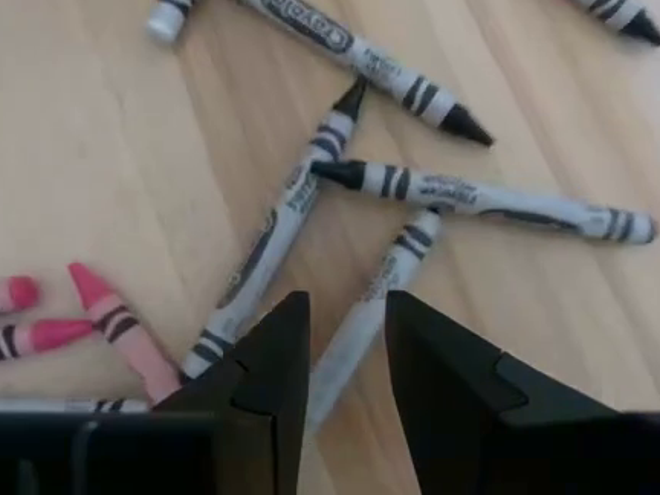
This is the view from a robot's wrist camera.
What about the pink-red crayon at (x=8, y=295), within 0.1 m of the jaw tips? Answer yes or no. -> Yes.
